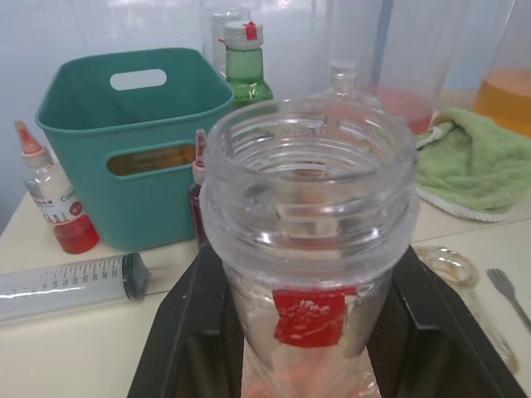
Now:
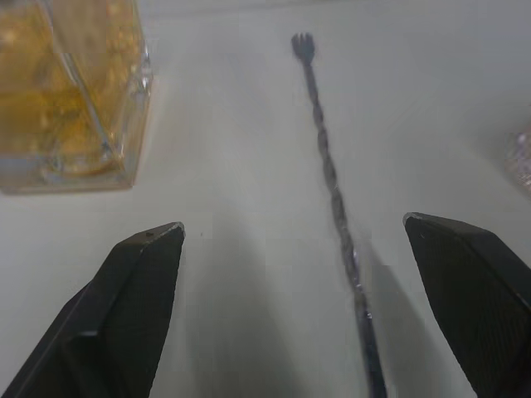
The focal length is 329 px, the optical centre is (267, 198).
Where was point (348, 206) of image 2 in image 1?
out of view
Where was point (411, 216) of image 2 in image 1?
out of view
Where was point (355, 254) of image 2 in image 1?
out of view
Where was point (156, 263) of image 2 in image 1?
on the gripper
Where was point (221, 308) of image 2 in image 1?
out of view
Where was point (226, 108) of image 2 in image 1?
hidden
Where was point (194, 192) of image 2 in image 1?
out of view
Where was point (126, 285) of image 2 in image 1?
on the gripper
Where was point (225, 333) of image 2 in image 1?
out of view
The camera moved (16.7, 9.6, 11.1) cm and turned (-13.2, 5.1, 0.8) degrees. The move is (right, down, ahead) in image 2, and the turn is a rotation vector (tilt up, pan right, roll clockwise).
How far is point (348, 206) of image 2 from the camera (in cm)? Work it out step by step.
In image 1: out of view, so can't triangulate
Estimated depth ≈ 13.7 cm
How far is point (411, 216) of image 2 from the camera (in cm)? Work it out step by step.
In image 1: out of view, so can't triangulate
Estimated depth ≈ 10.2 cm
